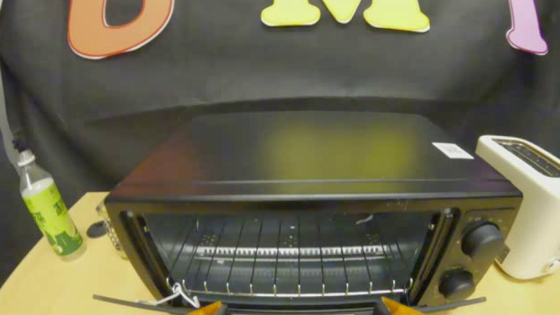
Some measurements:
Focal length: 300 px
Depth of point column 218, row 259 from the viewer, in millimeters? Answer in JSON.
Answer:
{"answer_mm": 317}
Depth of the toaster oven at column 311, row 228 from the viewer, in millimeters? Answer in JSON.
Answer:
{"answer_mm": 365}
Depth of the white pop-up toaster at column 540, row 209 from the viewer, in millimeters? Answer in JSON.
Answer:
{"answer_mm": 238}
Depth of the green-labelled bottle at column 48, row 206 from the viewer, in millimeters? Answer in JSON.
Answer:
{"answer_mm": 331}
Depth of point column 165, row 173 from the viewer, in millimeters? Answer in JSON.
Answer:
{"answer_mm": 226}
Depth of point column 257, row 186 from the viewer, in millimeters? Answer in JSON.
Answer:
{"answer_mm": 198}
